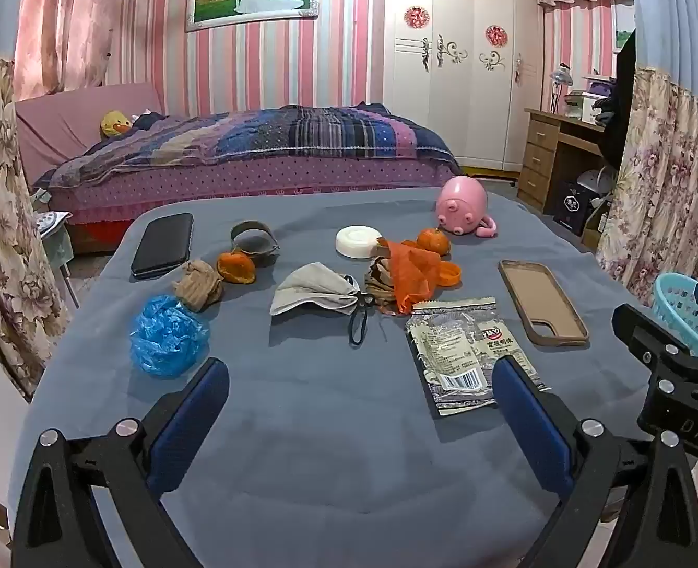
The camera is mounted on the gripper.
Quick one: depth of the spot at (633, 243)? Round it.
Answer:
29 in.
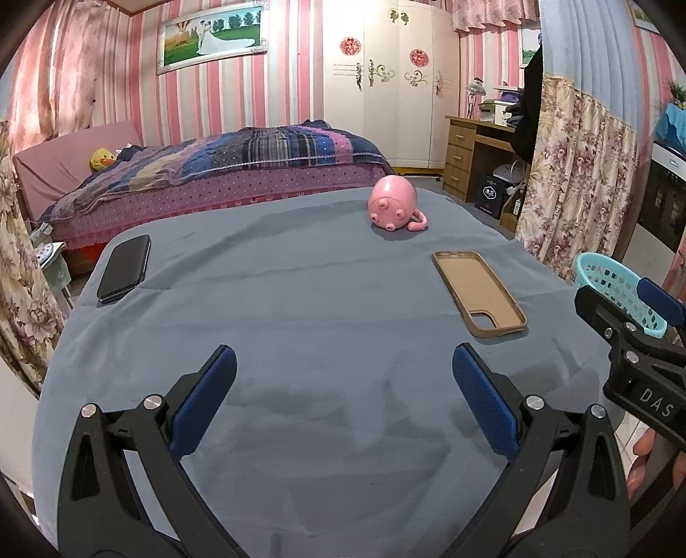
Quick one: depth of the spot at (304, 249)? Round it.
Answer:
14 in.
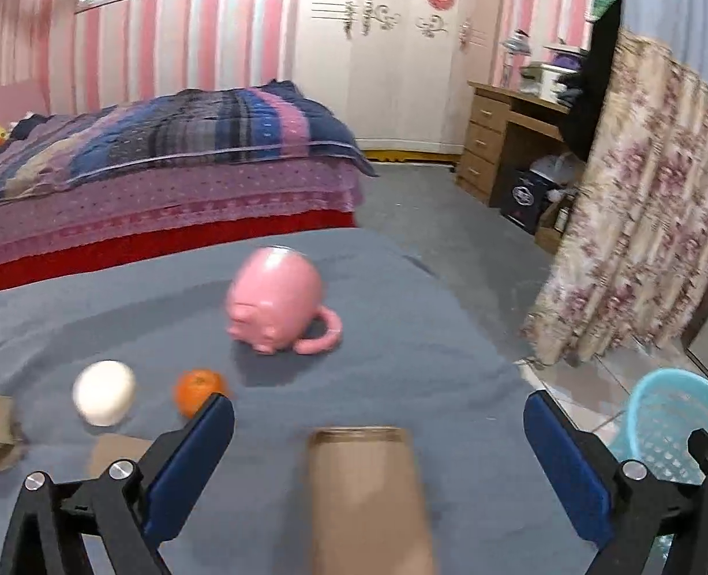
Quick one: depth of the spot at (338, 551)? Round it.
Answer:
7 in.
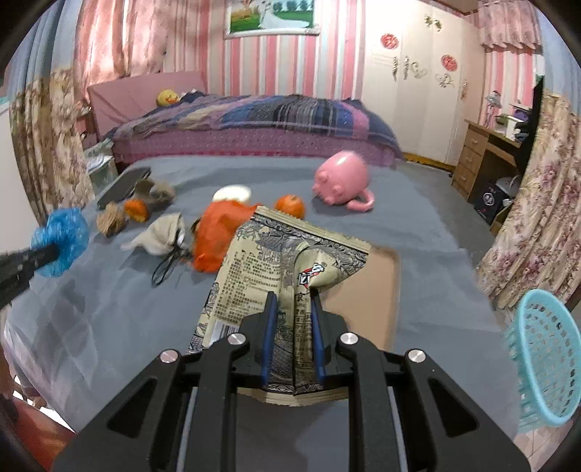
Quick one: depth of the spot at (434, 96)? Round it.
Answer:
70 in.
